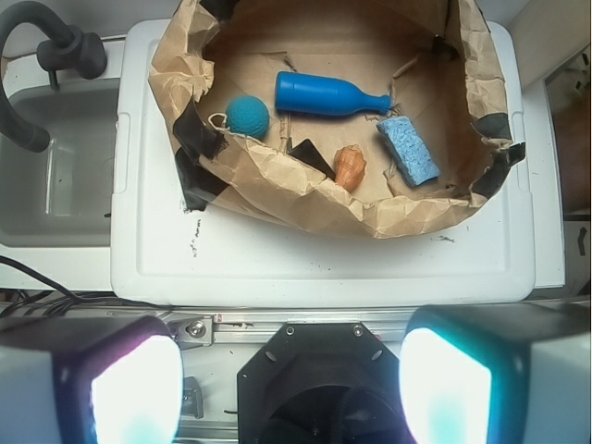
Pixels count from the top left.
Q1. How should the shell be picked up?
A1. Gently, without squeezing hard

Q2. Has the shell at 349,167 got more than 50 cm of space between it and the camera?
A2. No

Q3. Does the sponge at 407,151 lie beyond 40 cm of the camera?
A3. No

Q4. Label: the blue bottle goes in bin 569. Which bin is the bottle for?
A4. The bottle goes in bin 569.

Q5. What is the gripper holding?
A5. Nothing

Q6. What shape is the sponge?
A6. A rectangular block

